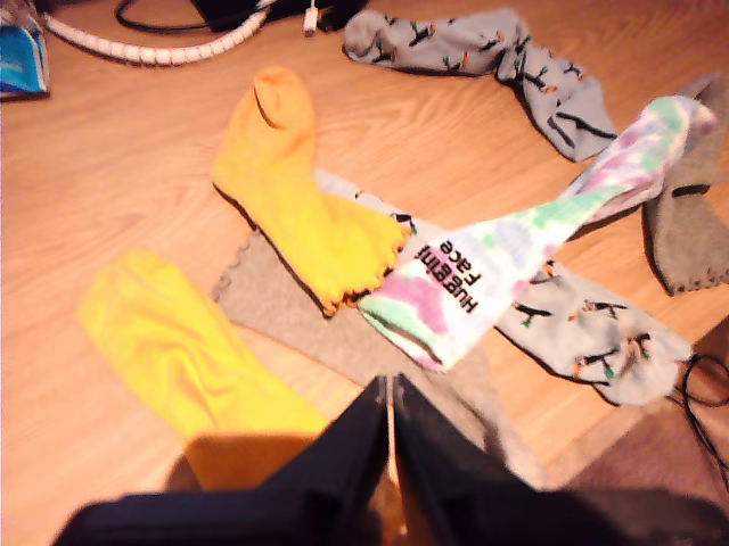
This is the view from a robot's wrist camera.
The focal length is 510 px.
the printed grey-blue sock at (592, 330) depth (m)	0.328
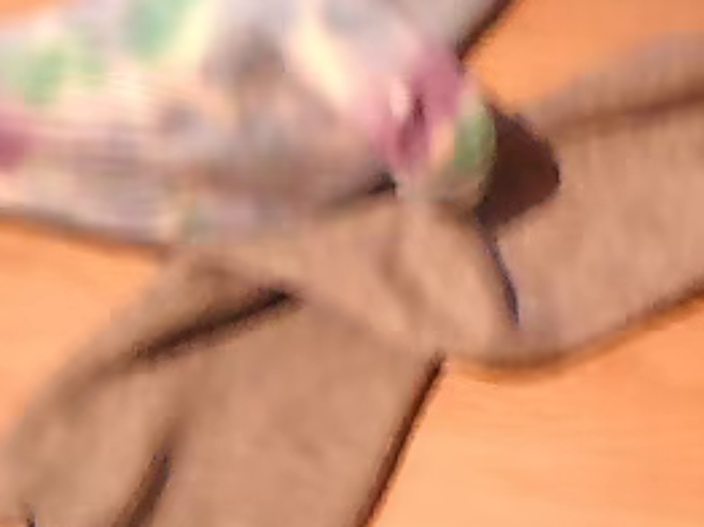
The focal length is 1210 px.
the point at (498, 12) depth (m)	0.319
